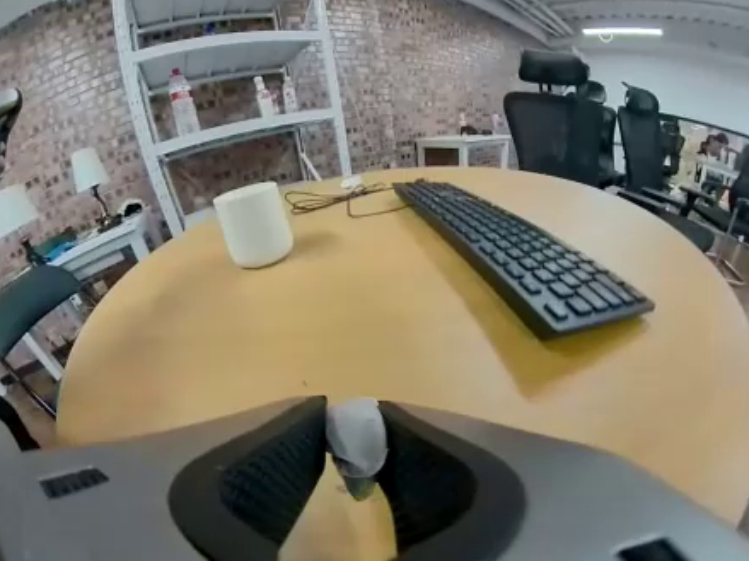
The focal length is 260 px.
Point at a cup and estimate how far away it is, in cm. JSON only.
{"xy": [255, 225], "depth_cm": 28.3}
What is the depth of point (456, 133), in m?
2.42
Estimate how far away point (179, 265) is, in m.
0.37
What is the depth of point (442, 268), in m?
0.25
